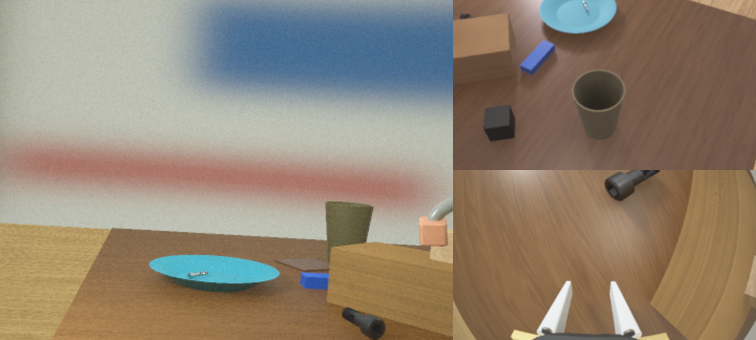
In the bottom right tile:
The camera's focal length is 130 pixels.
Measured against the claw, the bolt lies right.
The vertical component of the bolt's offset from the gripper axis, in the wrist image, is 3.4 inches up.
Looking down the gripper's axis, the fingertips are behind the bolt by 0.8 inches.
